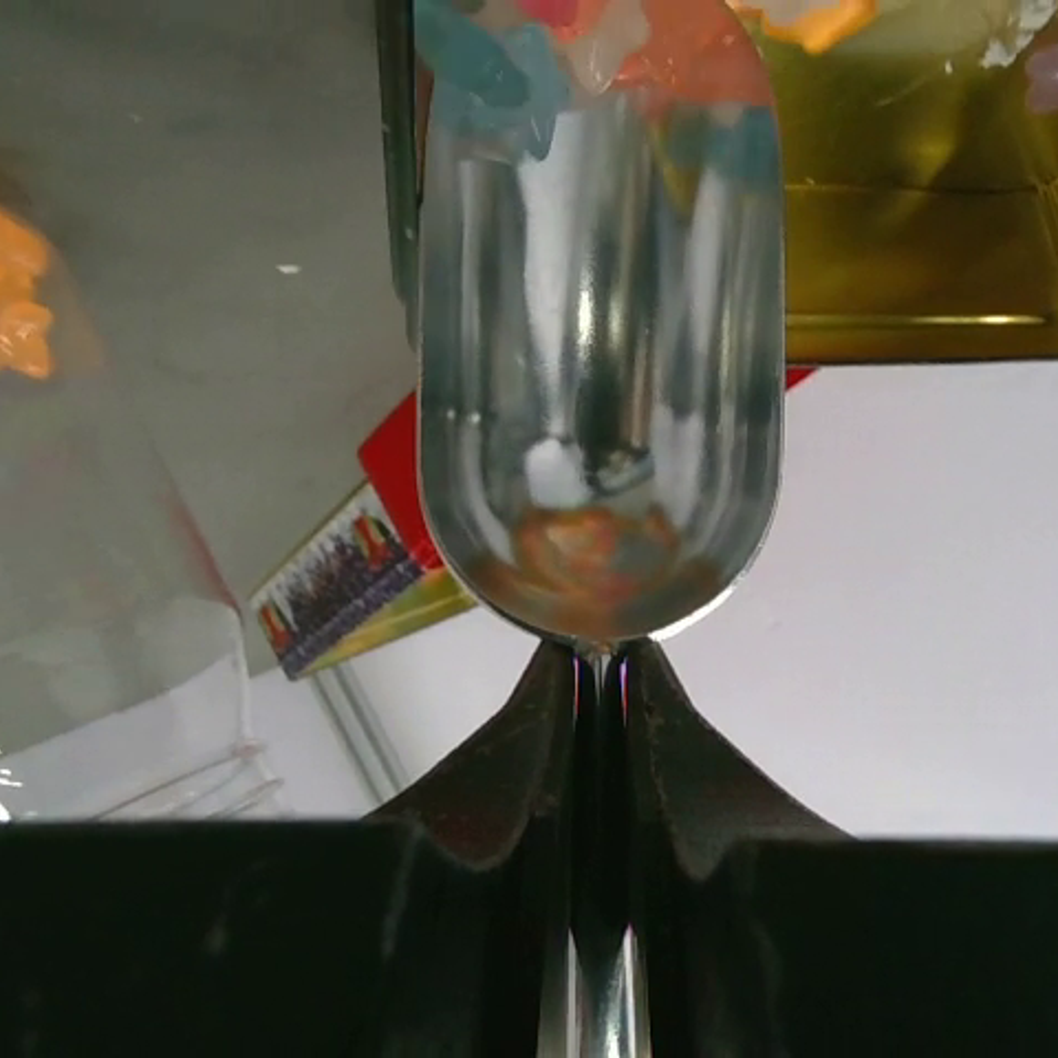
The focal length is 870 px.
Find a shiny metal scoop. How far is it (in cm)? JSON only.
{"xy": [600, 309], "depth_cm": 12.3}
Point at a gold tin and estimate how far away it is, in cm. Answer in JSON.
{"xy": [968, 225], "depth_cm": 21.8}
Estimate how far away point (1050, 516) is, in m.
0.520
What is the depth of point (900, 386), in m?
0.549
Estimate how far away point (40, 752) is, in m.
0.127
